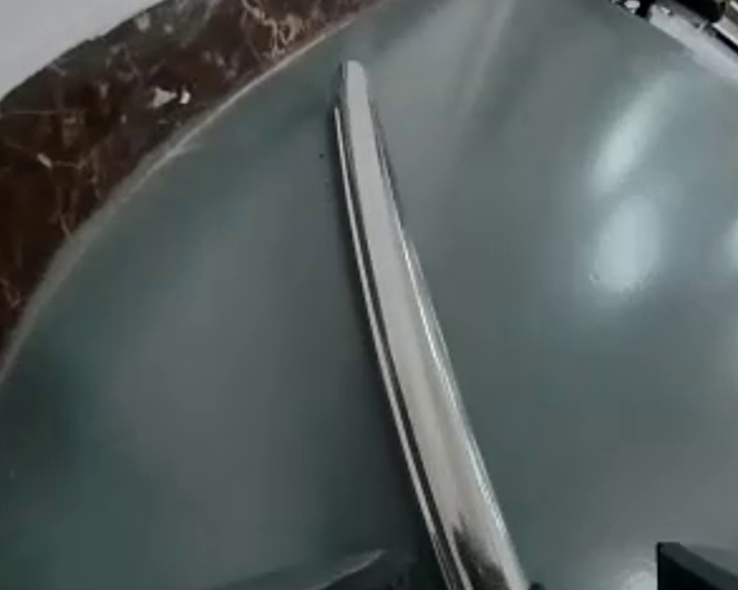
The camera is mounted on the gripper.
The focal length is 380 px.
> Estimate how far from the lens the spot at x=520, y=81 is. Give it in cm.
39.9 cm
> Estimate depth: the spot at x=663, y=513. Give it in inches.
5.9 in
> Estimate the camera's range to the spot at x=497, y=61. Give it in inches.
16.6 in
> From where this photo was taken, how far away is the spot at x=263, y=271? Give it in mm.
233 mm
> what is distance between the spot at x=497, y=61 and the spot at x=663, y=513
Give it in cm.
49.4 cm
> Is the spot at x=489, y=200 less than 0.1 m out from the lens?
no
